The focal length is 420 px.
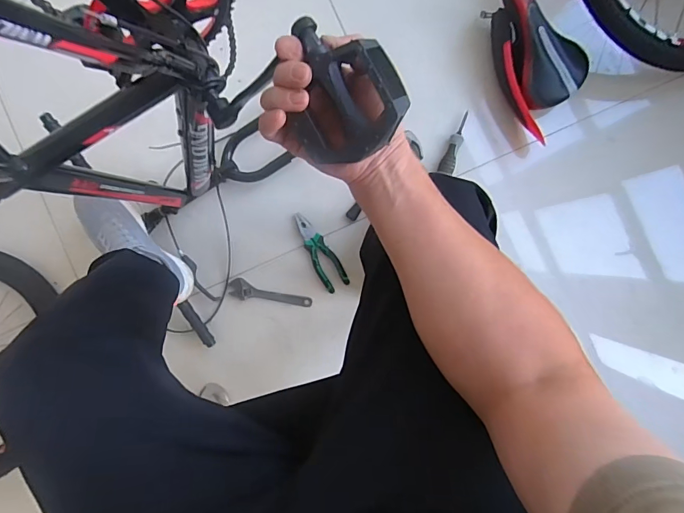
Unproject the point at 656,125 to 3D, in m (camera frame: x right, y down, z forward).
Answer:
(1.126, -0.472, 1.555)

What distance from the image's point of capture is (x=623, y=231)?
7.107 feet

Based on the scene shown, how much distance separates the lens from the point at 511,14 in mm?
814

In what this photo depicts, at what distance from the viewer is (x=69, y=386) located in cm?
41.5

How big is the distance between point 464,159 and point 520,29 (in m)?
0.258

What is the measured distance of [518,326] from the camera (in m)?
0.314

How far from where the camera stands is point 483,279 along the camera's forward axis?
32.8cm

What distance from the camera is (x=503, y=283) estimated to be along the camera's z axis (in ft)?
1.069

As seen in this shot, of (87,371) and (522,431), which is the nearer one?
(522,431)

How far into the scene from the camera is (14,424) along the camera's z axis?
0.376 metres

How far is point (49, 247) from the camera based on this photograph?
3.066 feet

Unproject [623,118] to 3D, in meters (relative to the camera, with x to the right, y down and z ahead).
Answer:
(1.128, -0.557, 1.735)

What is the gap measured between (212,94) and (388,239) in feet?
0.826

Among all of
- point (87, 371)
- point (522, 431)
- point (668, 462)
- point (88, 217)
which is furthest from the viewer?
point (88, 217)

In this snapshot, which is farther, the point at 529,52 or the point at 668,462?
the point at 529,52

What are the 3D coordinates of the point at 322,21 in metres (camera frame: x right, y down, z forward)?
(-0.045, -0.536, 0.946)

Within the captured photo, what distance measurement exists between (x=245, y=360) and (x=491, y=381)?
704 millimetres

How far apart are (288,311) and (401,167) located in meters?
0.624

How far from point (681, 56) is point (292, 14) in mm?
786

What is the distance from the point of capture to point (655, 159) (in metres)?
1.651

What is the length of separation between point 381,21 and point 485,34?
0.224 metres

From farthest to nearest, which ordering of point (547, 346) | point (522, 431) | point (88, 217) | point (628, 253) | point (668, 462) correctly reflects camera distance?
point (628, 253)
point (88, 217)
point (547, 346)
point (522, 431)
point (668, 462)

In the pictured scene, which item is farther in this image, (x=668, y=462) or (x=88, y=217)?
(x=88, y=217)
